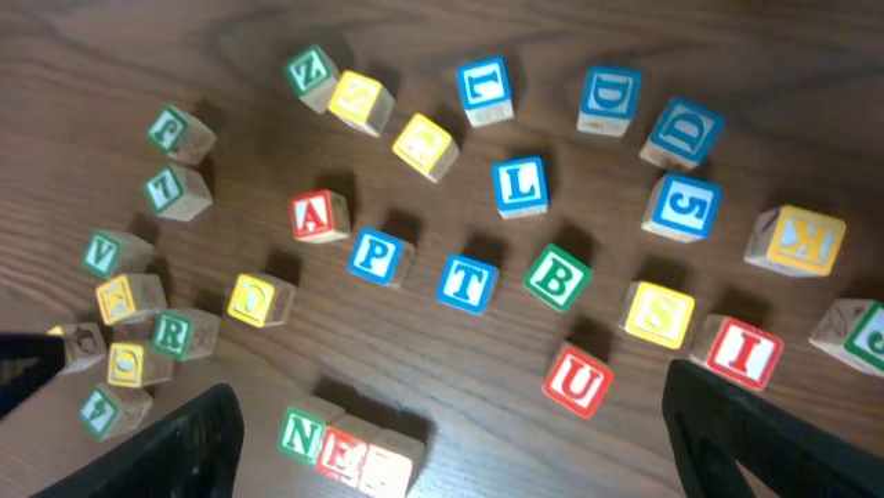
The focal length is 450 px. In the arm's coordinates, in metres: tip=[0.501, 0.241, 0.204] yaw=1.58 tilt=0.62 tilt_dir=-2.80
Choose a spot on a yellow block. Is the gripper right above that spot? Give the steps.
Yellow block: at (660, 310)
Where the gripper would land: (509, 346)
Error right in the picture: about 0.086 m
Error up in the picture: about 0.024 m
Picture right, in the arm's axes = (cos(yaw), sin(yaw)) = (cos(1.58), sin(1.58)) = (-0.009, 1.000)
Picture up, in the arm's axes = (-sin(yaw), cos(yaw)) = (-1.000, -0.009)
Move = error right * picture right + error up * picture up = 0.086 * (-0.009, 1.000) + 0.024 * (-1.000, -0.009) = (-0.025, 0.086) m
Goal = tip + move = (0.501, 0.241) + (-0.025, 0.086) = (0.476, 0.327) m
Length of the move = sqrt((-0.025)^2 + 0.086^2) = 0.090 m
Lined up (within 0.02 m)? 0.090 >= 0.02, so no
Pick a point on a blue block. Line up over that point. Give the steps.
Blue block: at (467, 275)
Where the gripper would land: (509, 346)
Error right in the picture: about -0.023 m
Error up in the picture: about 0.044 m
Picture right, in the arm's axes = (cos(yaw), sin(yaw)) = (cos(1.58), sin(1.58)) = (-0.009, 1.000)
Picture up, in the arm's axes = (-sin(yaw), cos(yaw)) = (-1.000, -0.009)
Move = error right * picture right + error up * picture up = -0.023 * (-0.009, 1.000) + 0.044 * (-1.000, -0.009) = (-0.044, -0.023) m
Goal = tip + move = (0.501, 0.241) + (-0.044, -0.023) = (0.457, 0.218) m
Length of the move = sqrt((-0.044)^2 + (-0.023)^2) = 0.050 m
Lined up already (within 0.02 m)? 0.050 >= 0.02, so no
